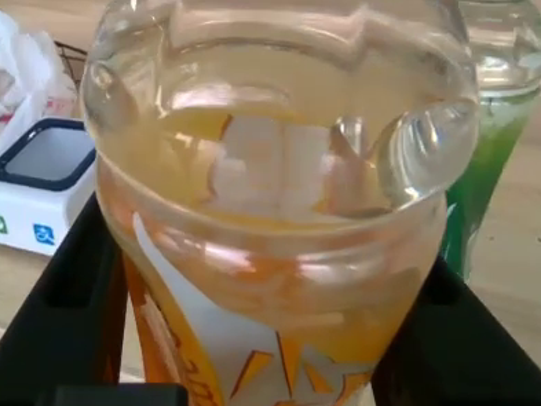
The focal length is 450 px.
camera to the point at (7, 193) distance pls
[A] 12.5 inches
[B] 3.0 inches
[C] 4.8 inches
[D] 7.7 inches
A
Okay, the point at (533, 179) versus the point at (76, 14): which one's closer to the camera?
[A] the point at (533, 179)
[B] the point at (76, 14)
A
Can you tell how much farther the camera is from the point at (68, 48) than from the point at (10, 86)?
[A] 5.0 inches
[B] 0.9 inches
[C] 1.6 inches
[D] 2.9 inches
A
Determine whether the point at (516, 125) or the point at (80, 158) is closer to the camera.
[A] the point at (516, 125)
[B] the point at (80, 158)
A
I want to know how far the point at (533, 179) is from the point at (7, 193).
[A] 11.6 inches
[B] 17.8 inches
B
